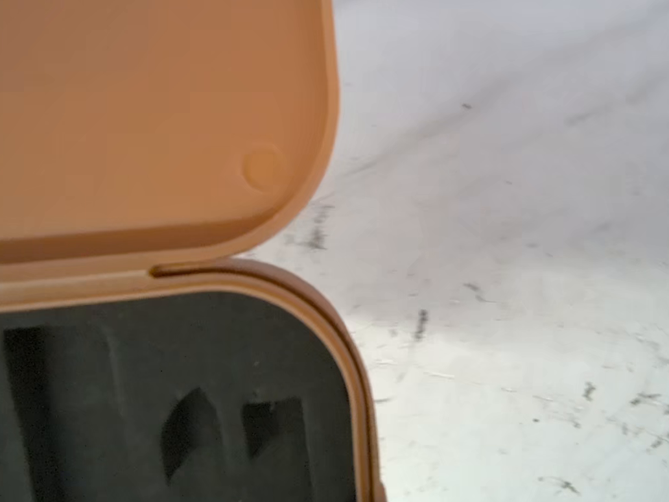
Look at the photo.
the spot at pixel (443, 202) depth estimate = 23 cm
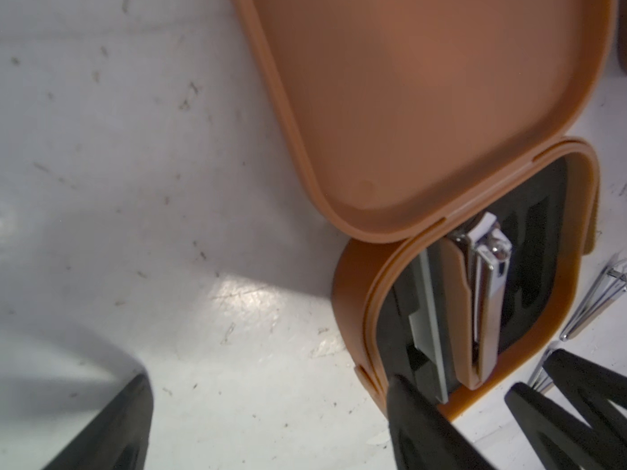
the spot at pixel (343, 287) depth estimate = 11 cm
